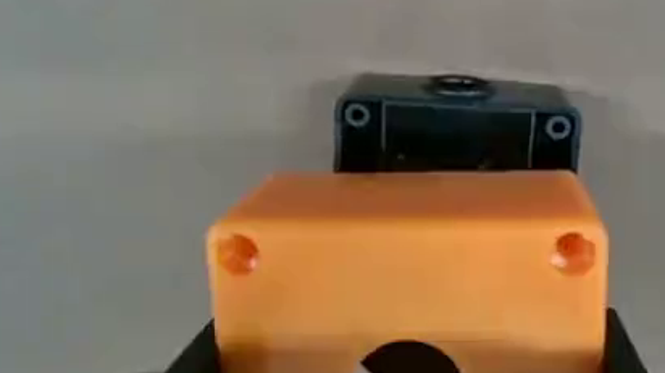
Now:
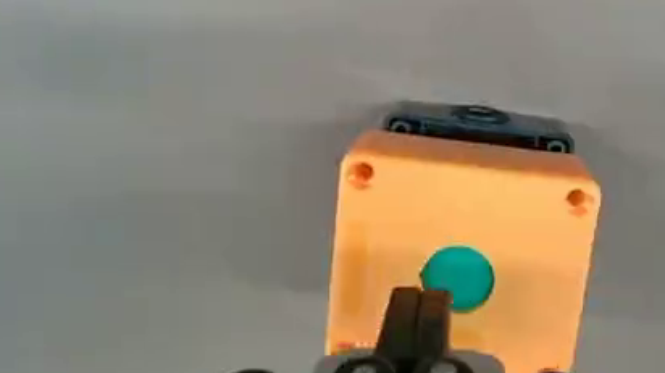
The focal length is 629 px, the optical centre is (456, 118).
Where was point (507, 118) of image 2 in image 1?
[493, 90]
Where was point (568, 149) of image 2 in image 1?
[574, 129]
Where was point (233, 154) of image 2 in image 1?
[157, 153]
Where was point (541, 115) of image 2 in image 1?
[535, 82]
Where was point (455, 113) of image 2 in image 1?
[427, 88]
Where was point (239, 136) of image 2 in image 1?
[162, 131]
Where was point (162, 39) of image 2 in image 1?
[50, 15]
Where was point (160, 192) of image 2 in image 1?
[74, 205]
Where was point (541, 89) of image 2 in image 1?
[535, 49]
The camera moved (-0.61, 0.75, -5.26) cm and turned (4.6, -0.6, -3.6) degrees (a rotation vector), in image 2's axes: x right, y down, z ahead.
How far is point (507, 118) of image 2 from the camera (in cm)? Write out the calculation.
In image 1: (493, 90)
Lens distortion: small
Corrected for the turn = (493, 90) rotated by (-4.6, 0.6, 3.6) degrees = (500, 143)
Disparity in y = 143 - 118 = 25 px
Pixels from centre = 143 - 118 = 25 px
Depth = (focal length * move down - pixels from centre * move ahead) / disparity = (629 * 0.75 - 25 * (-5.26)) / 25 = (471.75 - (-131.5)) / 25 = 603.25 / 25 = 24.1 cm
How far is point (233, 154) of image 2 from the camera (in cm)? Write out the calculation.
In image 1: (157, 153)
Lens distortion: small
Corrected for the turn = (157, 153) rotated by (-4.6, 0.6, 3.6) degrees = (160, 185)
Disparity in x = 160 - 233 = -73 px
Pixels from centre = 160 - 456 = -296 px
Depth = (focal length * move right - pixels from centre * move ahead) / disparity = (629 * (-0.61) - (-296) * (-5.26)) / (-73) = (-383.69 - 1556.96) / (-73) = -1940.65 / (-73) = 26.6 cm
